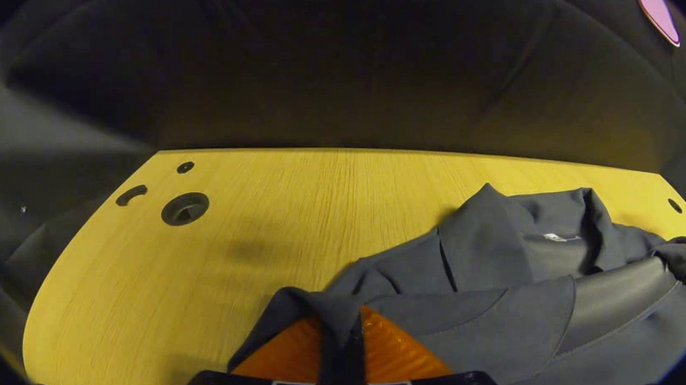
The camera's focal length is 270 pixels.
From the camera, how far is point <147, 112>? 25.3 cm
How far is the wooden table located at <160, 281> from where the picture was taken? 16.3 cm
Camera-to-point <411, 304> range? 14.9 cm
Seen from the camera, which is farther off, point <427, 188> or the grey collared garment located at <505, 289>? point <427, 188>
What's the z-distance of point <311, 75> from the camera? 22.9 cm
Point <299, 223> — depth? 22.0 cm
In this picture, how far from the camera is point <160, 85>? 22.2 cm
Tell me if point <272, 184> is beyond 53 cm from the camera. no
